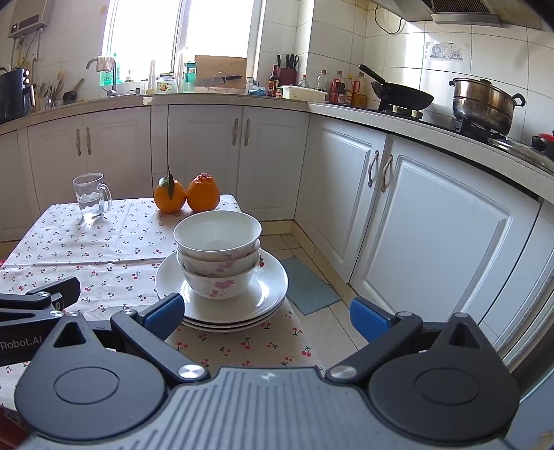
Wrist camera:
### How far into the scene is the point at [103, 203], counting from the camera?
I'd say 527 millimetres.

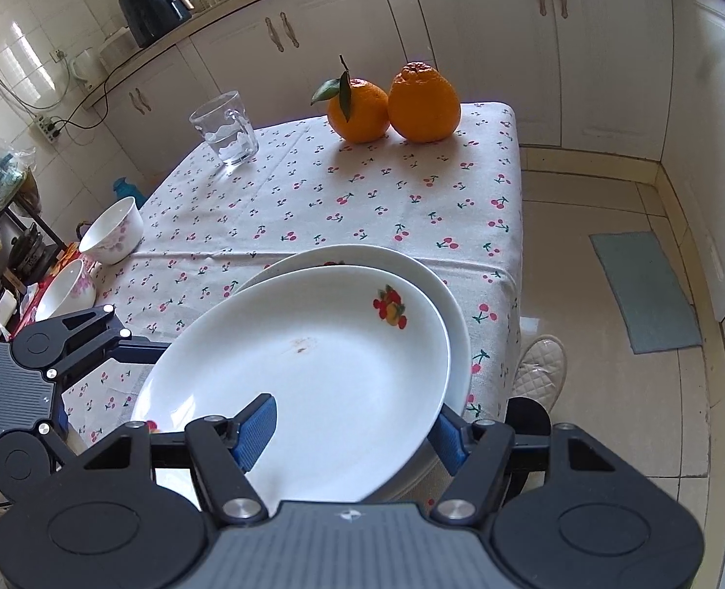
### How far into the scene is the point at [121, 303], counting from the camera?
I'd say 369 millimetres.

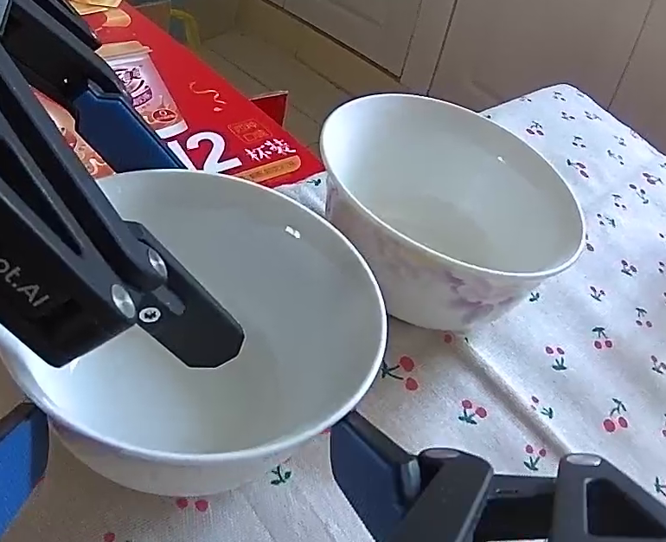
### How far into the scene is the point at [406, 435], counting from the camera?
I'd say 222 millimetres.

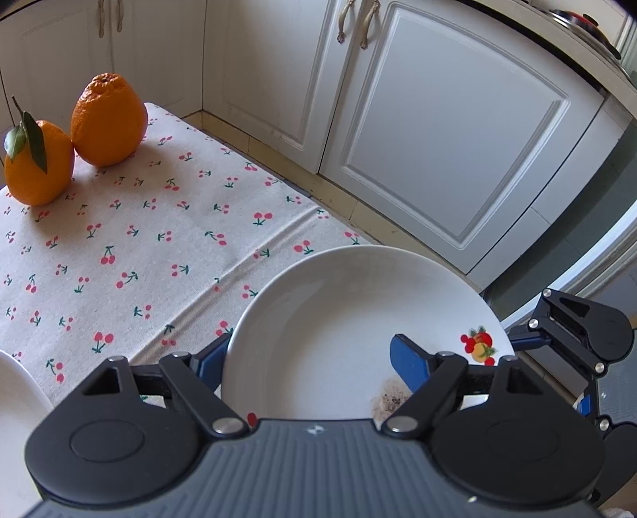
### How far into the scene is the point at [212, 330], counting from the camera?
I'd say 169 millimetres.

